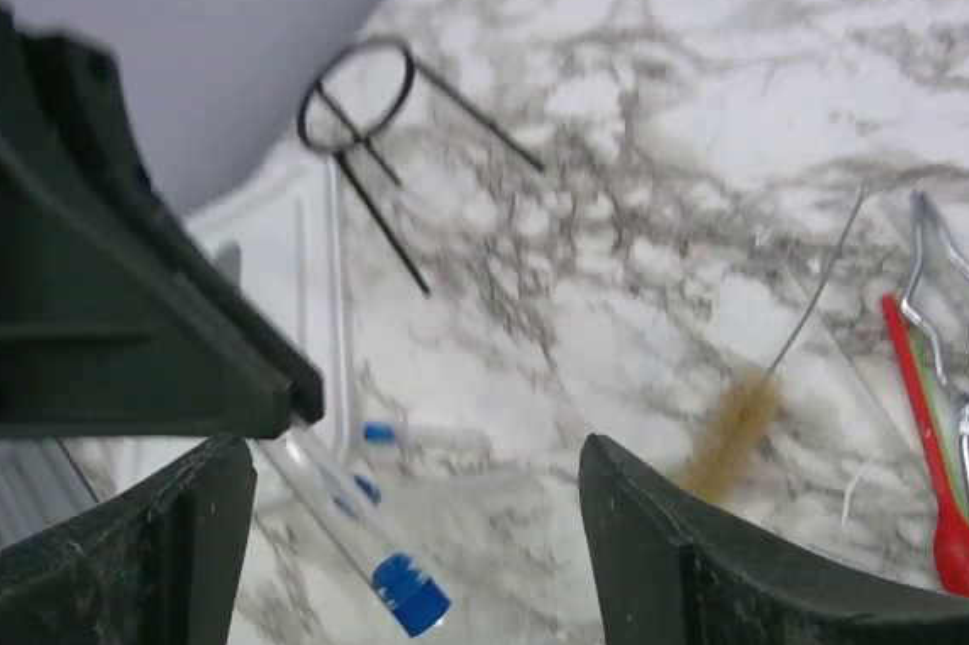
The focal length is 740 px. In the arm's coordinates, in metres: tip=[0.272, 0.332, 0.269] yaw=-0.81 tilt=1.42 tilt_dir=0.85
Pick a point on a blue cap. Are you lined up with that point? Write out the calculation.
Blue cap: pixel (417, 603)
Spot straight below the gripper: (706, 633)
Offset right in the picture ≈ -0.016 m
Offset up in the picture ≈ -0.023 m (measured parallel to the ground, though from here the point appears above the landing spot)
Picture right, in the arm's axes = (cos(yaw), sin(yaw)) = (cos(-0.81), sin(-0.81)) = (0.689, -0.724)
Picture up, in the arm's axes = (-sin(yaw), cos(yaw)) = (0.724, 0.689)
Move = offset right × picture right + offset up × picture up = -0.016 × (0.689, -0.724) + (-0.023) × (0.724, 0.689) = (-0.028, -0.004) m
New position = tip + move = (0.272, 0.332) + (-0.028, -0.004) = (0.244, 0.328) m
Length of the move = √((-0.028)² + (-0.004)²) = 0.028 m
Lined up (within 0.02 m)? 0.028 ≥ 0.02, so no
